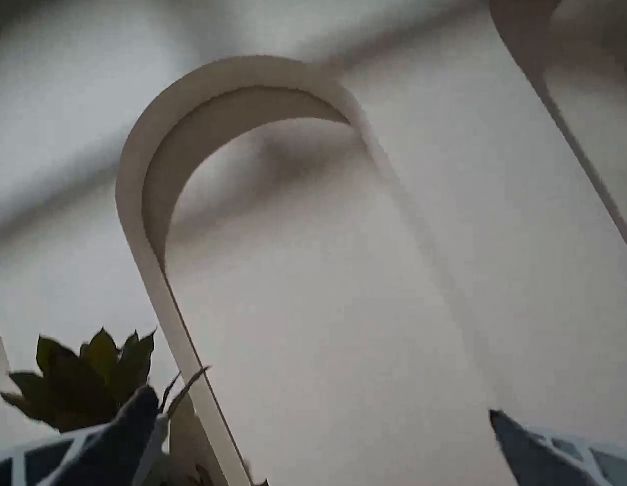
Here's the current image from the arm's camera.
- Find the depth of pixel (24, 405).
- 110.7 centimetres.
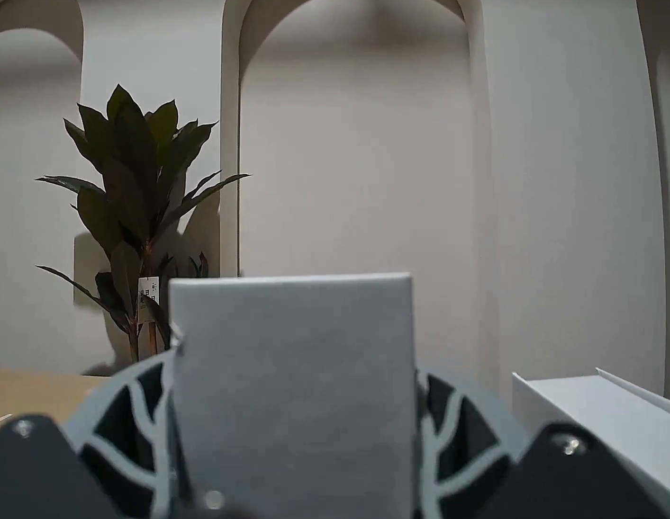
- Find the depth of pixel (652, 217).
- 127.6 centimetres.
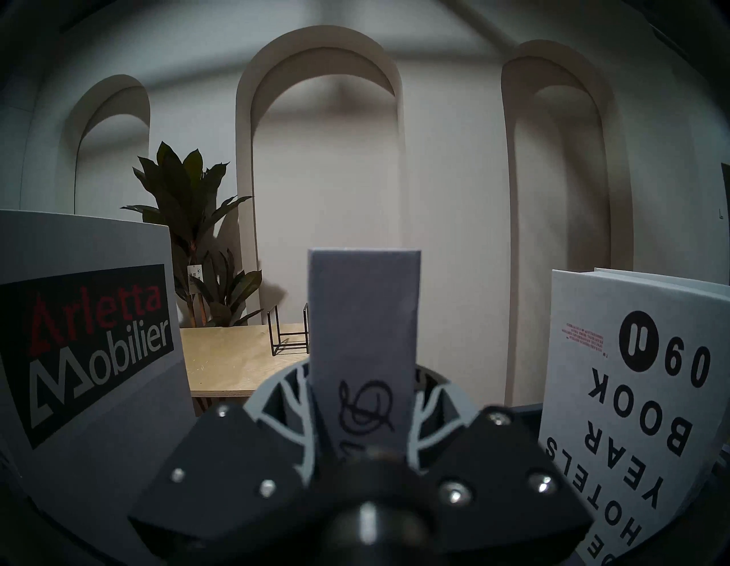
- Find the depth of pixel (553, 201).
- 145.1 centimetres.
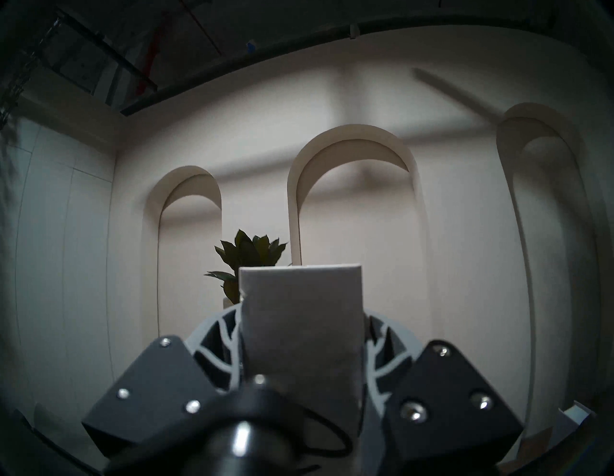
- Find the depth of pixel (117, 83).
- 280.8 centimetres.
